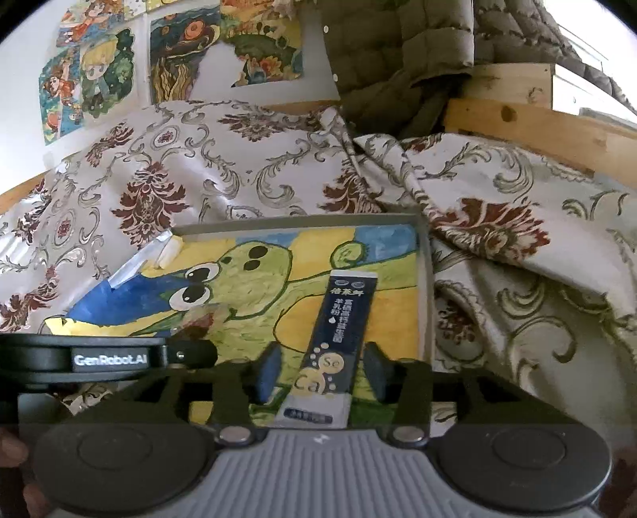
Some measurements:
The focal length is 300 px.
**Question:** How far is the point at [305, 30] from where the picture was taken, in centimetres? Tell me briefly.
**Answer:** Around 72.6 centimetres.

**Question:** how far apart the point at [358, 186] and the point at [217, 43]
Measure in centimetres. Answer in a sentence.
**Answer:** My estimate is 81.3 centimetres.

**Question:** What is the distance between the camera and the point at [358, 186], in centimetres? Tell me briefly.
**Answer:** 41.1 centimetres from the camera.

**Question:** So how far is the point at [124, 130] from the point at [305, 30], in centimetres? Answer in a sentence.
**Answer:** They're about 65.7 centimetres apart.

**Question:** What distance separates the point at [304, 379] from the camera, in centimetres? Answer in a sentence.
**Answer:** It's roughly 18.1 centimetres from the lens.

